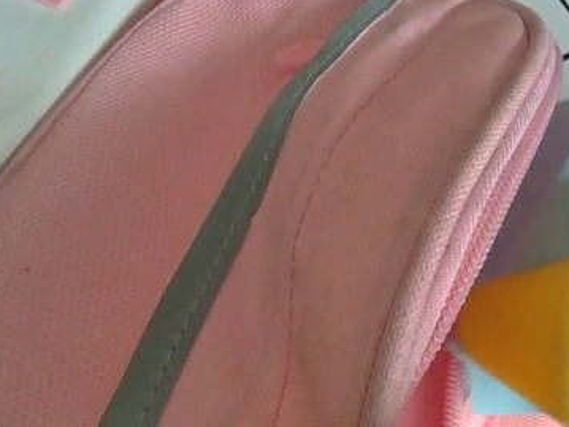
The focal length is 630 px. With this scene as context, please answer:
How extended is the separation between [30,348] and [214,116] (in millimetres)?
95

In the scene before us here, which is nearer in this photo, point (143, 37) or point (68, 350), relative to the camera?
point (68, 350)

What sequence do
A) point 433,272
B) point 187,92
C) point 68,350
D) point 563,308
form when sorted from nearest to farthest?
point 433,272, point 563,308, point 68,350, point 187,92

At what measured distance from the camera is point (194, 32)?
235 millimetres

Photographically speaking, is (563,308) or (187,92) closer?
(563,308)

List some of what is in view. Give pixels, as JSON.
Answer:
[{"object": "grey reflective strip", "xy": [203, 269]}]

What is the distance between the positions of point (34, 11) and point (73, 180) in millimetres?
71

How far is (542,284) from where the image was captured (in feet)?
0.396

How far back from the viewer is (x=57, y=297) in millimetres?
189

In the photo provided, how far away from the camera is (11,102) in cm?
21.8

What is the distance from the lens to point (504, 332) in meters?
0.130

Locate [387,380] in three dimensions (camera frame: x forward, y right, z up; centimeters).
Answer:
(8.6, 1.4, -2.3)

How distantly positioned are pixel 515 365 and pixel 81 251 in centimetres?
13.2

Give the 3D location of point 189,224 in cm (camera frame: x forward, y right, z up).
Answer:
(20.4, -3.0, -0.4)

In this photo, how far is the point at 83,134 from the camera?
0.214 m

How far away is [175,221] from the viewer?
0.670ft

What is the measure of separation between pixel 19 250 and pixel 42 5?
0.095m

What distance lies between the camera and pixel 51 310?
0.187 meters
